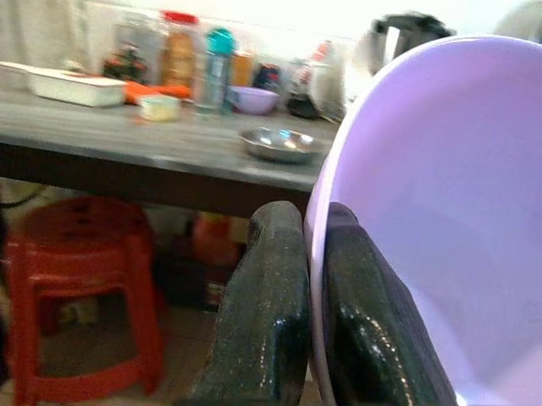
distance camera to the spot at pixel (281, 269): 6 centimeters
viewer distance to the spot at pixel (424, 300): 13 centimeters
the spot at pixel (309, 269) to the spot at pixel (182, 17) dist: 112 centimeters
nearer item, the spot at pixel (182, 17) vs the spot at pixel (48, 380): the spot at pixel (48, 380)
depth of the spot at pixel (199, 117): 84 centimeters
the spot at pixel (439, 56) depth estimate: 9 centimeters
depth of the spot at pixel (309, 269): 7 centimeters
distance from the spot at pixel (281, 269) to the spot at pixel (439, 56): 7 centimeters
